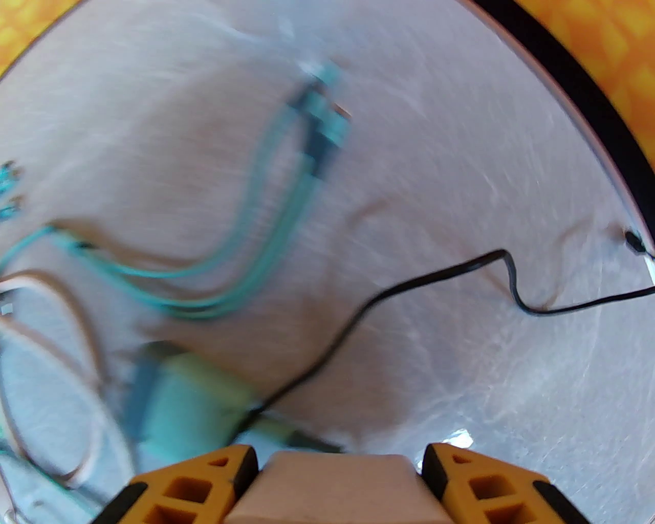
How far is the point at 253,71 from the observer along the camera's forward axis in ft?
0.491

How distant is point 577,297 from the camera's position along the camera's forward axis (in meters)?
0.138

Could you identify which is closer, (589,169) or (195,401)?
(195,401)

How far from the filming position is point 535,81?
153 millimetres

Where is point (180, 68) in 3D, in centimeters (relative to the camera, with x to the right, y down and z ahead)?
(-8.3, -11.8, 15.1)

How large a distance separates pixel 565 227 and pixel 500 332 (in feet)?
0.224

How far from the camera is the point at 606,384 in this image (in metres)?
0.133

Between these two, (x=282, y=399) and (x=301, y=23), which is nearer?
(x=282, y=399)

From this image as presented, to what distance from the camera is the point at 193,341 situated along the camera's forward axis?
0.134 metres

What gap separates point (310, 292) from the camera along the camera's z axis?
137mm

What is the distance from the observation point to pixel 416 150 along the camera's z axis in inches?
5.69

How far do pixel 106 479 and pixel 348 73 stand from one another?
244 mm

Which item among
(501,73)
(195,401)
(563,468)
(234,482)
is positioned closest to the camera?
(234,482)

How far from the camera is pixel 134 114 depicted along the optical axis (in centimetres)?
14.7

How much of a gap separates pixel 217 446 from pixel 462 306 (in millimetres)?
111

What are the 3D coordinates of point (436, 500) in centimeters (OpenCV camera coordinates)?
(2.6, 5.3, 6.5)

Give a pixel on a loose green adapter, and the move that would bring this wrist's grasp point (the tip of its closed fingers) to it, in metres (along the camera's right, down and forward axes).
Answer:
(184, 404), offset (-0.052, -0.005, 0.015)

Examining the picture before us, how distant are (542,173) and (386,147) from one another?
85mm

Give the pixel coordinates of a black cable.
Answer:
(409, 286)
